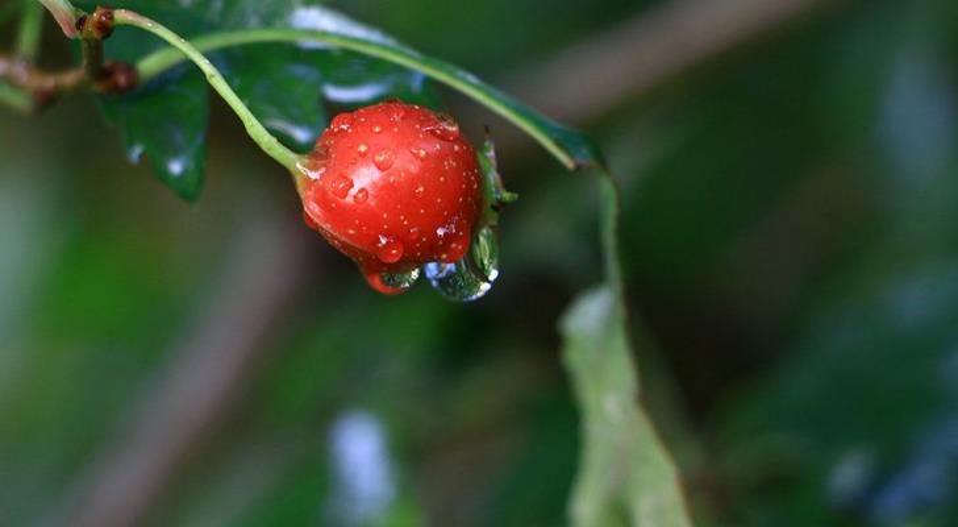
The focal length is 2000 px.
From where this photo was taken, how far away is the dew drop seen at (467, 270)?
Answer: 12.0 cm.
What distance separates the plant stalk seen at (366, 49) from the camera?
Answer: 12.4 cm.
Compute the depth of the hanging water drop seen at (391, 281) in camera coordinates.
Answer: 11.8 cm.
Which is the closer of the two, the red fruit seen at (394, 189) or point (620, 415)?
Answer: The red fruit seen at (394, 189).
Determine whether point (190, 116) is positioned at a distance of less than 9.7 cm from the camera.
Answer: Nope.
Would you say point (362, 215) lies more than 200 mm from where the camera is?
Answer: Nope.
